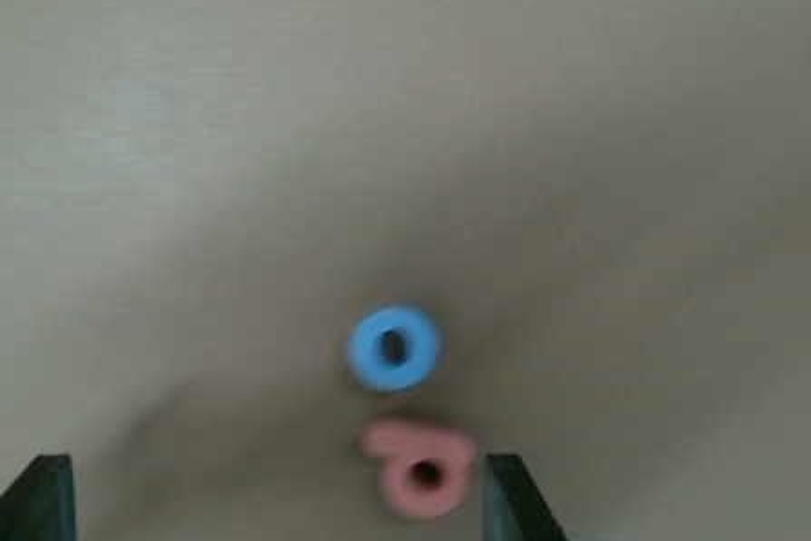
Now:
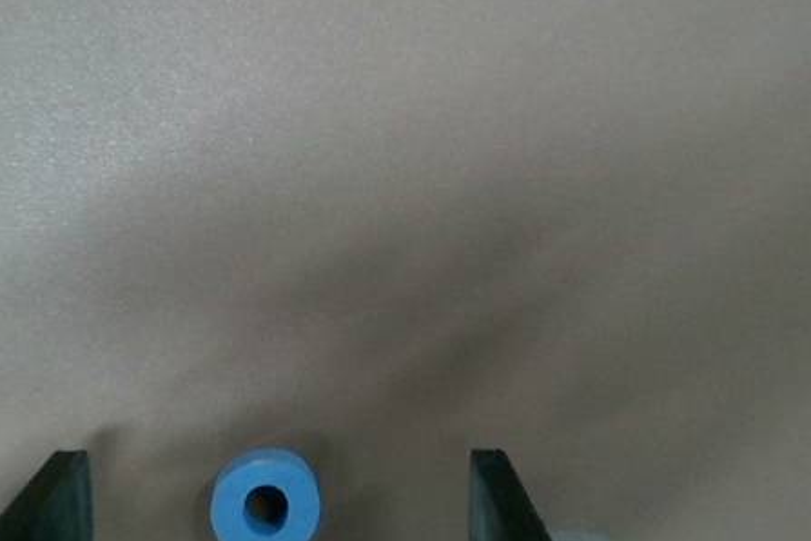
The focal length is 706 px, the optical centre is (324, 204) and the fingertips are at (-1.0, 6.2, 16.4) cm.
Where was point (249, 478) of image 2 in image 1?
[374, 327]
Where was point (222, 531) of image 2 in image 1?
[361, 369]
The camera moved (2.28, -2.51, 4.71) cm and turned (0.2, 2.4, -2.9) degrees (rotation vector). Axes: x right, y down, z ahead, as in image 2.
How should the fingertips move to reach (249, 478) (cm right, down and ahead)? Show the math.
Same point in image 1: (374, 327)
Lens distortion: small
Without the rotation = (374, 327) rotated by (-0.2, -2.4, 2.9) degrees = (338, 331)
Disparity in y = 331 - 478 = -147 px
Pixels from centre = 331 - 204 = 127 px
Depth = (focal length * move down - pixels from centre * move ahead) / disparity = (706 * (-2.51) - 127 * 4.71) / (-147) = (-1772.06 - 598.17) / (-147) = -2370.23 / (-147) = 16.1 cm
Right of the camera = (x - centre x) * depth / focal length = (249 - 324) * 16.1 / 706 = -1.7 cm
Down from the camera = (y - centre y) * depth / focal length = (478 - 204) * 16.1 / 706 = 6.2 cm
Offset = (right, down, depth) - fingertips = (-1.7, 6.2, 16.1) - (-1.0, 6.2, 16.4) = (-0.7, 0.0, -0.3) cm
If I closed now, would that point be between the fingertips? yes
